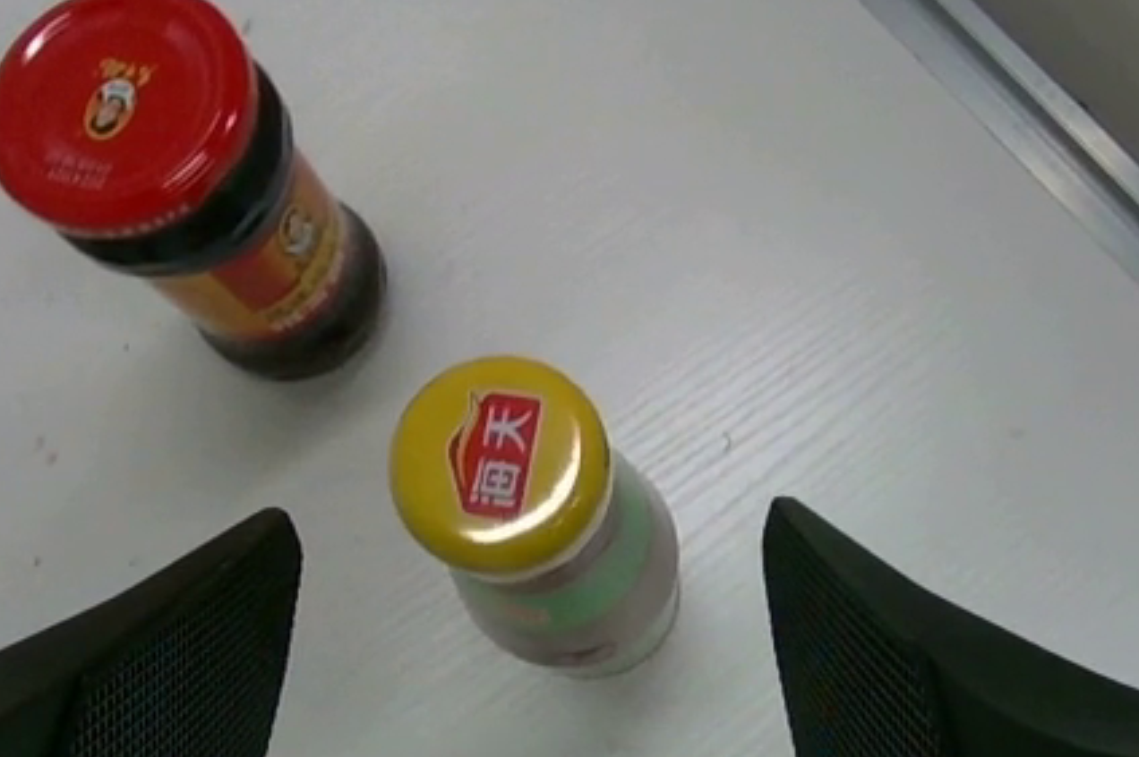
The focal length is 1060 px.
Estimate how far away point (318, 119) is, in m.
0.40
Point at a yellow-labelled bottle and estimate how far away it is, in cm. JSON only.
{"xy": [554, 538], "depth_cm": 15.4}
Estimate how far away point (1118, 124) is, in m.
0.38
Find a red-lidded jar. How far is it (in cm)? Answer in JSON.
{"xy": [138, 127], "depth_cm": 24.3}
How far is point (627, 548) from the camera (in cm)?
19.5
